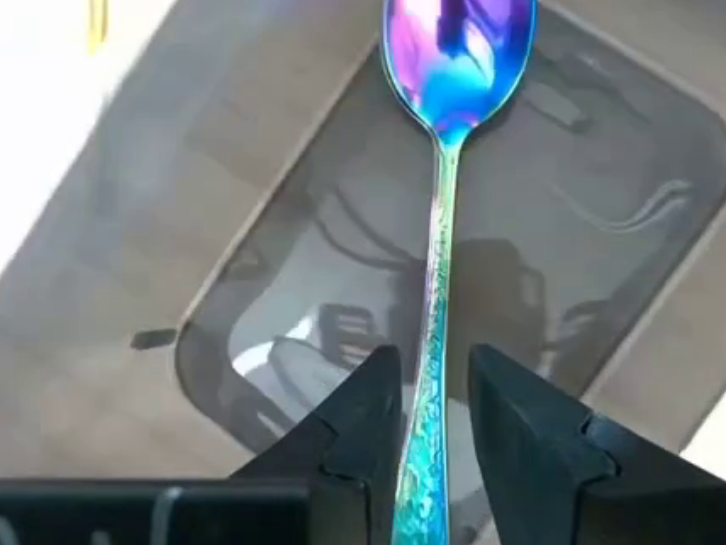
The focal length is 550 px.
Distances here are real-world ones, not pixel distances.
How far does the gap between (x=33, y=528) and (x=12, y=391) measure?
0.204 metres

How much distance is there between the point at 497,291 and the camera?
174 mm

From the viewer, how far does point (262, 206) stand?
0.624ft

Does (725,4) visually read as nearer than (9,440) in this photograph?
Yes

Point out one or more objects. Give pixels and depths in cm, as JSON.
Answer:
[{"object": "dark rectangular plastic bin", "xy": [648, 231], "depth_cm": 16.5}]

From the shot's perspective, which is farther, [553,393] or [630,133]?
[630,133]

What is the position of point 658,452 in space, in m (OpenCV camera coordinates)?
(0.035, 0.021, 0.064)

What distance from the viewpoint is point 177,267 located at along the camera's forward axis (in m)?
0.196

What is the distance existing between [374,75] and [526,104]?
2.00 inches

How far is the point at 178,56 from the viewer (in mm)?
196

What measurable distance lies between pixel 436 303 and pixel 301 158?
0.222 feet

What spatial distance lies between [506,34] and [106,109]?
14.2cm

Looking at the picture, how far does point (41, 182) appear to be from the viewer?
20.6 centimetres

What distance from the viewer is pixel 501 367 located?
0.309ft

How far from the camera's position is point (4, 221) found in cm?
20.9

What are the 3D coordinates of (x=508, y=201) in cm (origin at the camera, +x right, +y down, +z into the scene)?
(4.6, -2.3, 17.3)

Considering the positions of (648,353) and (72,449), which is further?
(72,449)

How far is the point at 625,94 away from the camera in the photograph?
0.166 m
